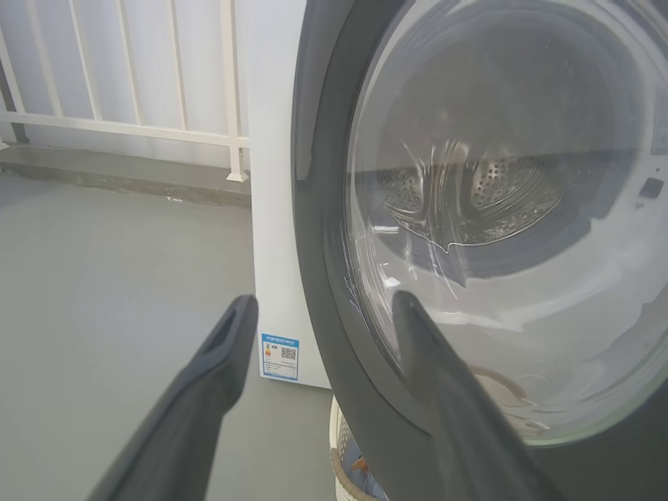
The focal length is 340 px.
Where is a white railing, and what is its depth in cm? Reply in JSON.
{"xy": [199, 138], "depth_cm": 108.5}
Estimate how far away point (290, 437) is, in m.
0.56
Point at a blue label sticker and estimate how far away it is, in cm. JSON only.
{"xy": [280, 348], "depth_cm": 60.3}
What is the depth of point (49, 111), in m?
1.09
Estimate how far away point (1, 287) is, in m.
0.77
